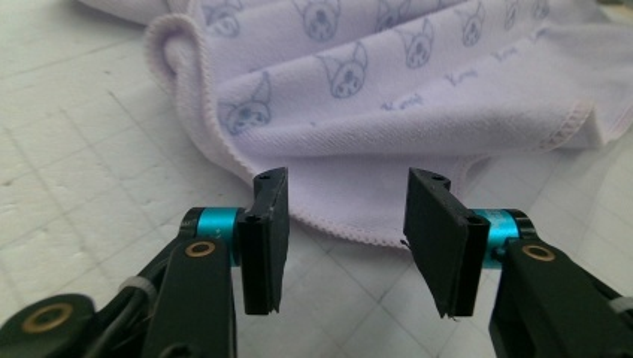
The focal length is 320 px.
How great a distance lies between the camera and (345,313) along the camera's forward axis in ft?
0.340

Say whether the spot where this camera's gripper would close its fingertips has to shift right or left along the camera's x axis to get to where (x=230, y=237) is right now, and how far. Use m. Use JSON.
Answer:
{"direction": "left", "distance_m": 0.030}

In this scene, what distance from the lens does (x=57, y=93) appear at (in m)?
0.139

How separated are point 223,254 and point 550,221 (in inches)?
5.65

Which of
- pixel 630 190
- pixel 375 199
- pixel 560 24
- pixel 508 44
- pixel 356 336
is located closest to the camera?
pixel 356 336

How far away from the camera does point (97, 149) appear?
126 mm

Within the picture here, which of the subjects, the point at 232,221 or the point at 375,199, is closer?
the point at 232,221

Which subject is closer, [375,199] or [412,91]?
[375,199]

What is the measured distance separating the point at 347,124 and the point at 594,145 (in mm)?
147

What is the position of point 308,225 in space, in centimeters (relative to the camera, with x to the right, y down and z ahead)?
(-0.3, 1.8, 12.0)

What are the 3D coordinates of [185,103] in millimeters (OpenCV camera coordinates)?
(-47, -27, 118)

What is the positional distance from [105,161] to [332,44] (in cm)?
11.5

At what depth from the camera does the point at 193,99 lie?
118mm

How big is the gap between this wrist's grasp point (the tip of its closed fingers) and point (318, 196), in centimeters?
1.7

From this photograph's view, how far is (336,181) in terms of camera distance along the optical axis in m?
0.134

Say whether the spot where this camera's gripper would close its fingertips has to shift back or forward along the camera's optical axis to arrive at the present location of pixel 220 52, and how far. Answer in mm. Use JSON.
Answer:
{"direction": "forward", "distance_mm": 24}

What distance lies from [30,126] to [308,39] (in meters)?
0.122

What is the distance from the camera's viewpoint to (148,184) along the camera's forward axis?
12.1cm

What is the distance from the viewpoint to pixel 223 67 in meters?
0.137

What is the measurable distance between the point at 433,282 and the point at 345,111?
0.321 feet

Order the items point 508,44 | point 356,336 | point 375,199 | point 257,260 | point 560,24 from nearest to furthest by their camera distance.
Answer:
1. point 257,260
2. point 356,336
3. point 375,199
4. point 508,44
5. point 560,24

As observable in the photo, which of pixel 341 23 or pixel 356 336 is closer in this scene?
pixel 356 336

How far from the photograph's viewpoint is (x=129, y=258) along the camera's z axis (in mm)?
104

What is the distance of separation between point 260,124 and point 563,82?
0.677 ft

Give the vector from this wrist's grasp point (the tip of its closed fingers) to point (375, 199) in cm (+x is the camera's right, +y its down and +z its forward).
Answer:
(1.2, 0.1, 0.9)

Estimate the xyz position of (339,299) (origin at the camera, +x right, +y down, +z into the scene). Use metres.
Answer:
(0.008, 0.040, 0.106)

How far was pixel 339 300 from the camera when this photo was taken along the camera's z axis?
10.6cm
